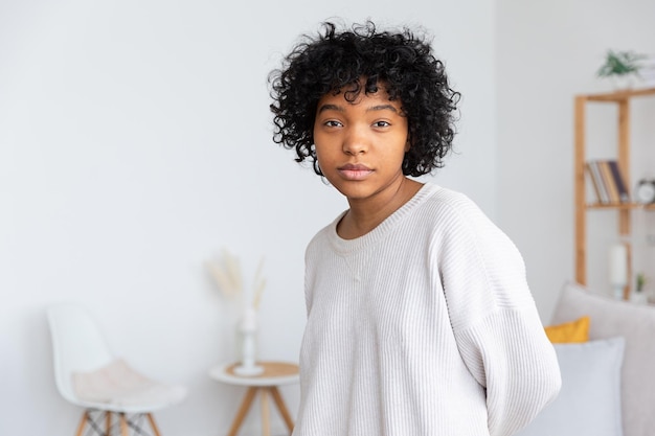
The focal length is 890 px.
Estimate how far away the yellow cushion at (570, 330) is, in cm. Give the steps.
Endpoints: (546, 334), (590, 322)
Real size ≈ 13.1 cm
Size in pixels = √((590 - 546)² + (334 - 322)²) = 46 px
Distance = focal length × real size / size in pixels = 890 × 13.1 / 46 = 253.5 cm
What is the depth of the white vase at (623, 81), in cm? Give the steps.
Endpoints: (611, 82), (637, 80)
Real size ≈ 12.1 cm
Size in pixels = √((637 - 611)² + (82 - 80)²) = 26 px
Distance = focal length × real size / size in pixels = 890 × 12.1 / 26 = 414.2 cm
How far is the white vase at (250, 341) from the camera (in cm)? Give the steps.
Endpoints: (245, 308), (251, 376)
Real size ≈ 30.1 cm
Size in pixels = √((251 - 245)² + (376 - 308)²) = 68 px
Distance = focal length × real size / size in pixels = 890 × 30.1 / 68 = 394.0 cm
